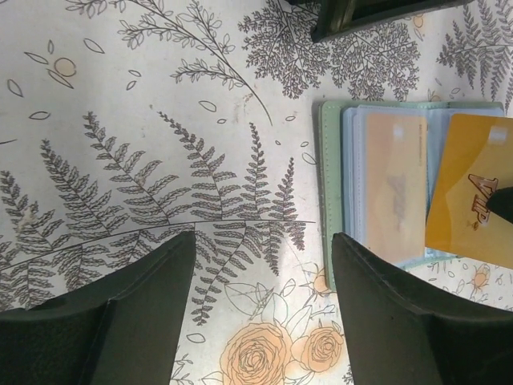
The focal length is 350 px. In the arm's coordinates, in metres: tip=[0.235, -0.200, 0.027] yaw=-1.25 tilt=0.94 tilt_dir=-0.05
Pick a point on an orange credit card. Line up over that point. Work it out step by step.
Orange credit card: at (500, 148)
Spot straight below the gripper: (244, 233)
Gap right in the picture ≈ 0.138 m
Gap up in the picture ≈ 0.045 m
Picture right, in the arm's axes = (cos(yaw), sin(yaw)) = (cos(-1.25), sin(-1.25)) = (0.315, -0.949)
Picture up, in the arm's axes = (-sin(yaw), cos(yaw)) = (0.949, 0.315)
Move = gap right × picture right + gap up × picture up = 0.138 × (0.315, -0.949) + 0.045 × (0.949, 0.315) = (0.086, -0.117) m
New position = tip + move = (0.235, -0.200) + (0.086, -0.117) = (0.321, -0.317) m
Length of the move = √(0.086² + (-0.117)²) = 0.145 m
Lined up before the move (within 0.02 m)? 0.145 ≥ 0.02, so no
